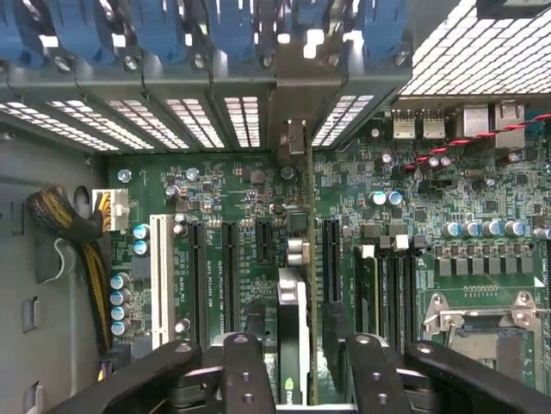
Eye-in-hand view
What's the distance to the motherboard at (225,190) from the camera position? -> 8.2 inches.
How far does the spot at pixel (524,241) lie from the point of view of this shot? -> 8.4 inches.
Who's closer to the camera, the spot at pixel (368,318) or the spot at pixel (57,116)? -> The spot at pixel (57,116).
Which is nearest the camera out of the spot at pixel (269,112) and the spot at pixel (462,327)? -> The spot at pixel (269,112).
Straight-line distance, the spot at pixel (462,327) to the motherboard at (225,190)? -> 6.7 inches.
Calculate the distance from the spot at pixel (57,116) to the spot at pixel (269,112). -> 3.2 inches.
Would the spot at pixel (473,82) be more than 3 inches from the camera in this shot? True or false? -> True.
